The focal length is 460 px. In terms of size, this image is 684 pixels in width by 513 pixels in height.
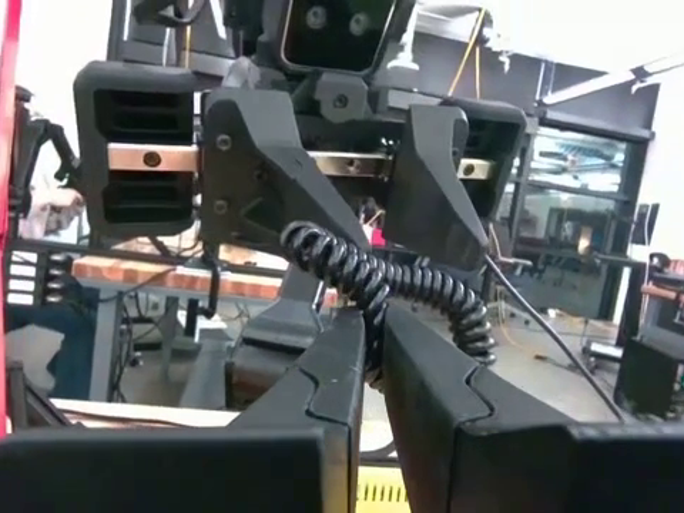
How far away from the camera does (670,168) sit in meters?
4.972

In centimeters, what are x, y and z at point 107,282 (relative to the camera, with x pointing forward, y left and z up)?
(129.2, 66.0, -7.4)

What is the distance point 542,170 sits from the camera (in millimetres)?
4951

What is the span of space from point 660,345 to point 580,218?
2.374m

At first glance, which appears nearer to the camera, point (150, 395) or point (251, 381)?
point (251, 381)

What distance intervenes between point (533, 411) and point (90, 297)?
5.270 feet

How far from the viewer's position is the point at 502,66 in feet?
15.776

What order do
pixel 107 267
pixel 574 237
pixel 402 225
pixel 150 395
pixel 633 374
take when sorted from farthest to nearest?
pixel 574 237 → pixel 633 374 → pixel 150 395 → pixel 107 267 → pixel 402 225

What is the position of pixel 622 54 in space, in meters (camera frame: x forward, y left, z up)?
(4.531, -2.759, 1.987)

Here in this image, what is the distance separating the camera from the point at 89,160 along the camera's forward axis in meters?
0.157

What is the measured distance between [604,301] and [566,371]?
188.2 centimetres

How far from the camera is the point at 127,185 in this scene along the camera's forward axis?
172 millimetres

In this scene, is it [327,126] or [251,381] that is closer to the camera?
[327,126]

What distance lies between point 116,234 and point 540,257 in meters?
5.259

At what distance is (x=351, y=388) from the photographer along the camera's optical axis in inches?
2.67

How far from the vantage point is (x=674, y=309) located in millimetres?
3098

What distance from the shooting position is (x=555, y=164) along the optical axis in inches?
195.37
